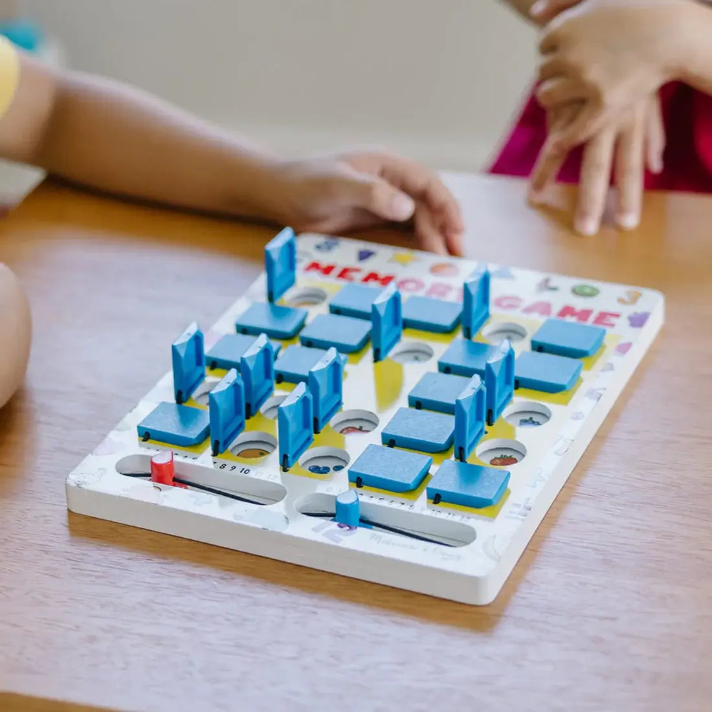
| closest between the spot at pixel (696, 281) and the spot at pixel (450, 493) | the spot at pixel (450, 493) |
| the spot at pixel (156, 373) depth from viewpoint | 95.3 centimetres |
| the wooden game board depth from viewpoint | 89.9 centimetres |
